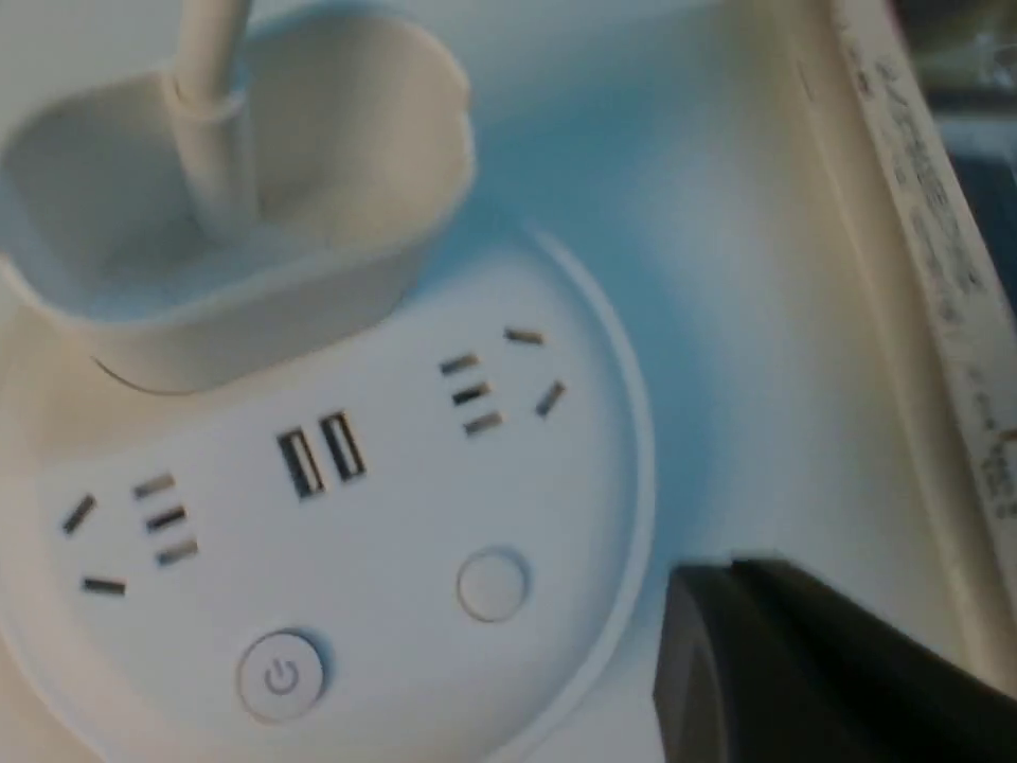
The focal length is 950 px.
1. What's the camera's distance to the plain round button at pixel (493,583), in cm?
19.3 centimetres.
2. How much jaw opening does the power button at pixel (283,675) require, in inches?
0.6 inches.
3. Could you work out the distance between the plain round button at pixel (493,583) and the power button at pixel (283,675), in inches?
1.8 inches.
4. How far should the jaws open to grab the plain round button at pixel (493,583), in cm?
1.4 centimetres.
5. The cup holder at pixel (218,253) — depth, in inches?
7.8 inches.
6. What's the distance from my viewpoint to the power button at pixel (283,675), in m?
0.187 metres.
